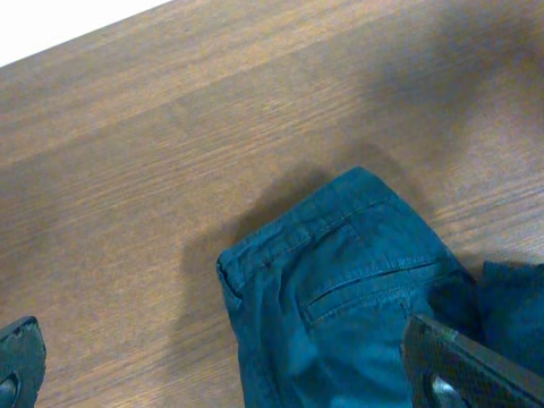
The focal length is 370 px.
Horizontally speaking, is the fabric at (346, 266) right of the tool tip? Yes.
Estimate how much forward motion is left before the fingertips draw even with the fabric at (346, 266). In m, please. 0.173 metres.
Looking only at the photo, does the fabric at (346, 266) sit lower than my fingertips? No.
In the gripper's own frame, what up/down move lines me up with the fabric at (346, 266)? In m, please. 0.103 metres down.
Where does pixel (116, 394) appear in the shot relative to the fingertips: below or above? Below.
